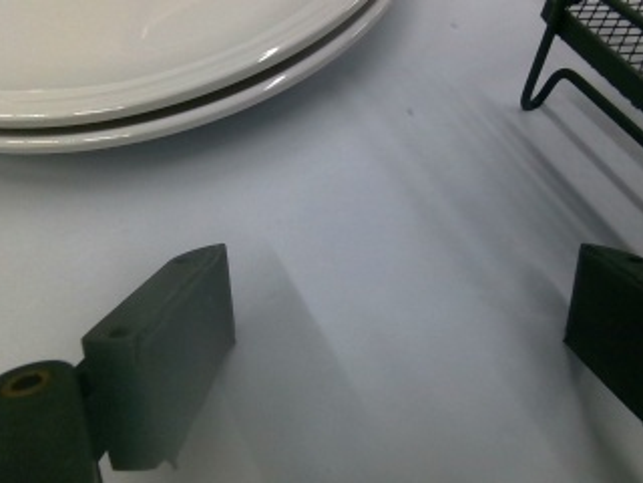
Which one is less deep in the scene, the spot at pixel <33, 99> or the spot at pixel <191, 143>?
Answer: spot at pixel <33, 99>
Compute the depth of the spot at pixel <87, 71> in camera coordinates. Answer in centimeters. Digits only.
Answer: 14.9
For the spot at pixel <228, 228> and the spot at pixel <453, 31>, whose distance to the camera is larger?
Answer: spot at pixel <453, 31>
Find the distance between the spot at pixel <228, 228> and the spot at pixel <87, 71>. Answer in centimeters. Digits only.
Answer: 7.8
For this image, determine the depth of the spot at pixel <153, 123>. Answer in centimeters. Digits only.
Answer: 11.3
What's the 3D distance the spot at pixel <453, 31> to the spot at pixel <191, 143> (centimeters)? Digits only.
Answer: 9.7
